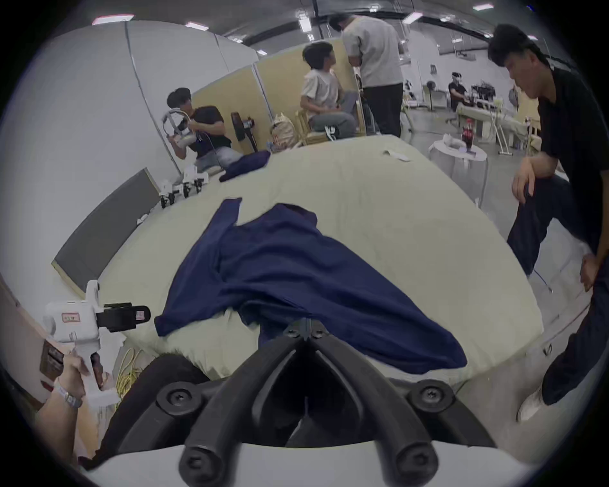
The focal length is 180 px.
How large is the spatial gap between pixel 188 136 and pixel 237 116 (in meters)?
0.725

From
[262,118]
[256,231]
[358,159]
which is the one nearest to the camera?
[256,231]

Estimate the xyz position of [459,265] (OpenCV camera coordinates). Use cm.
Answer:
(27.4, 3.8, 24.8)

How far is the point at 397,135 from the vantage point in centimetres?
127.7

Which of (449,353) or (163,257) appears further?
(163,257)

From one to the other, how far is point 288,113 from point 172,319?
2.127m

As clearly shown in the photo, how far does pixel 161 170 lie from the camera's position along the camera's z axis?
141.3 cm

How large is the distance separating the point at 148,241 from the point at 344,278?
3.248 feet

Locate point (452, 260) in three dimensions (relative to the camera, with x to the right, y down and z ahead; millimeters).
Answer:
(268, 30, 259)

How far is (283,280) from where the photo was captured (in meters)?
0.305

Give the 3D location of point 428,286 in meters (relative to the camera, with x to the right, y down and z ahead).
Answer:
(0.198, 0.068, 0.244)

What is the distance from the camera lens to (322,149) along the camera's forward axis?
894mm

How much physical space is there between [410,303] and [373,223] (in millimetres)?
200

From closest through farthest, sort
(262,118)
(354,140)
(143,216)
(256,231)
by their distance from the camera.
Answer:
(256,231) → (354,140) → (143,216) → (262,118)

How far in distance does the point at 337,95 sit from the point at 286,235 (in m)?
1.612

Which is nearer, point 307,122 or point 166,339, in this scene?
point 166,339

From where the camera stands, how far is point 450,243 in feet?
0.935

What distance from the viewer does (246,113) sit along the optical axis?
5.487 feet

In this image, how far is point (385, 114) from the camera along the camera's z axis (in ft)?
3.774

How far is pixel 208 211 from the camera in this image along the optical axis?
0.703m

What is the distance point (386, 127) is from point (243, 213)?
1.404 m

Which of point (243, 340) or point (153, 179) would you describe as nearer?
point (243, 340)

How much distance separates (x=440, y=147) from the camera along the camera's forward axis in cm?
68.0
